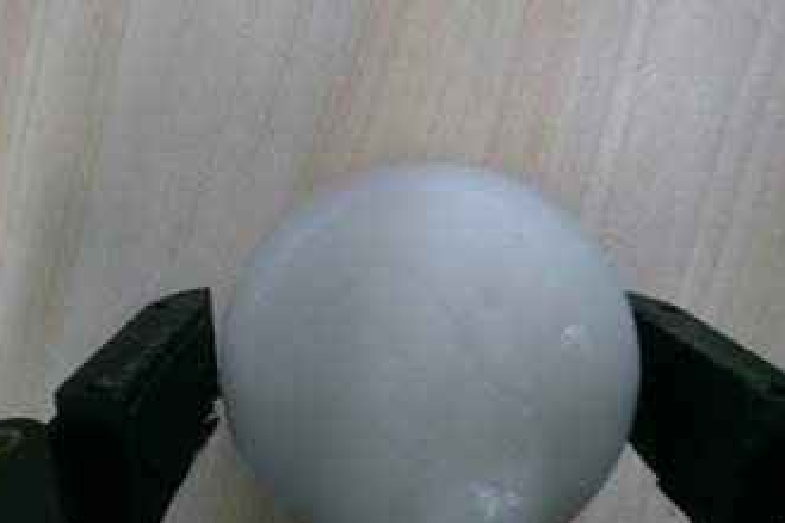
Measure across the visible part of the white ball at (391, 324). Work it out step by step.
True size ≈ 5.7 cm
Edges: (288, 215), (571, 515)
Size in pixels = √((571 - 288)² + (515 - 215)²) = 412 px
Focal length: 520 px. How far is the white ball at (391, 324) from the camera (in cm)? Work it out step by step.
Depth = focal length · true size / size in pixels = 520 · 5.7 / 412 = 7.2 cm
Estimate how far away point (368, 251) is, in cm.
6.9
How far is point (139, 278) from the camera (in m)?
0.114
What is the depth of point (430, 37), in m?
0.107
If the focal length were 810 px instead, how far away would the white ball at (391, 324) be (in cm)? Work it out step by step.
Depth = focal length · true size / size in pixels = 810 · 5.7 / 412 = 11.2 cm
